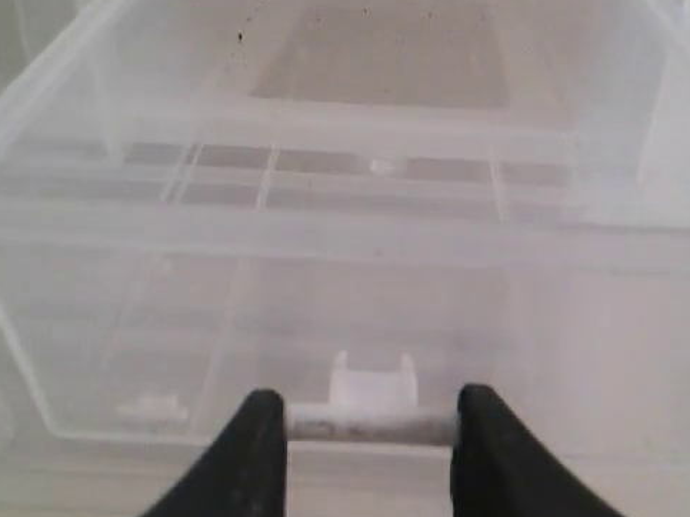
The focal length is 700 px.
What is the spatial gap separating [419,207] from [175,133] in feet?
0.299

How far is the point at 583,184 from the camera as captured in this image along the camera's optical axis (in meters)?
0.249

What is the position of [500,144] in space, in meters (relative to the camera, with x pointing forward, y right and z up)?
(0.244, 0.055, 0.040)

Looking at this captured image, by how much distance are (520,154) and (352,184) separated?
6.0 cm

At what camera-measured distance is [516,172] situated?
247 mm

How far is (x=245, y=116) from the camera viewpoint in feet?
0.821

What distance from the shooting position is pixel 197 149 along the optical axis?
253 mm

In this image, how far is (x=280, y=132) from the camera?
0.249 meters

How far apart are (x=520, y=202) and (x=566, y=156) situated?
0.022 m

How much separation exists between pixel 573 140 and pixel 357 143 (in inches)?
2.97

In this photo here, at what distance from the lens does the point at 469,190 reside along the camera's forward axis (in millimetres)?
250

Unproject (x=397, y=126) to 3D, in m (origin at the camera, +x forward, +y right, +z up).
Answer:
(0.244, 0.018, 0.046)

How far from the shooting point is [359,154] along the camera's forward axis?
0.813 feet

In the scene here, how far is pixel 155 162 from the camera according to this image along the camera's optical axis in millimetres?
256
